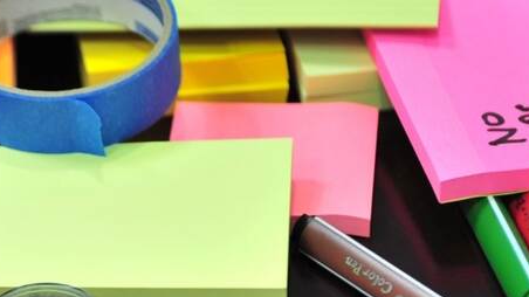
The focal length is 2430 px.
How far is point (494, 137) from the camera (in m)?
0.903
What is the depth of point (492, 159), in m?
0.892
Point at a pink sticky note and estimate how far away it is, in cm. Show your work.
Pixel: (313, 151)
Edge pixels: (177, 103), (372, 181)
Apparent size = sqrt((372 - 177)^2 + (181 - 103)^2) = 210 px
True size ≈ 8.2 cm
Depth = focal length * true size / apparent size = 2430 * 8.2 / 210 = 94.9 cm
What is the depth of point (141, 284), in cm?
87.6
